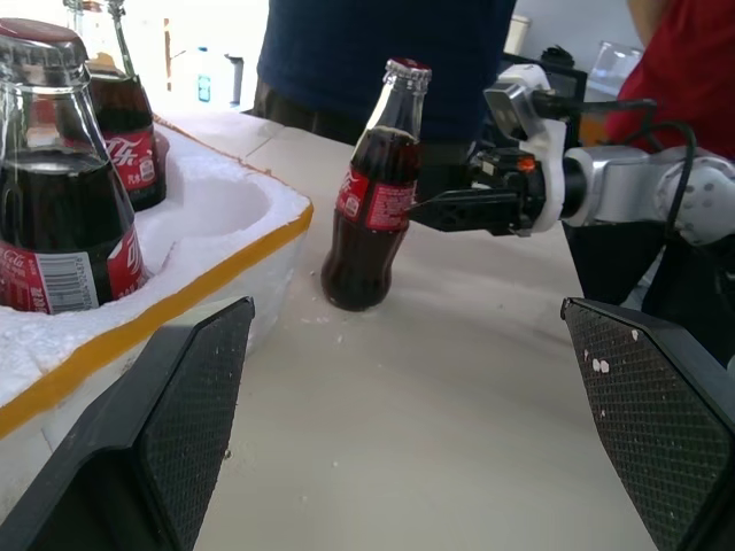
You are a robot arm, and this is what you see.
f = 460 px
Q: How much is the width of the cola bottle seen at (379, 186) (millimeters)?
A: about 48 millimeters
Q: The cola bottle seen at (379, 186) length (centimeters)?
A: about 18.0 centimeters
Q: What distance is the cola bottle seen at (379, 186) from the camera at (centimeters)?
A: about 30.1 centimeters
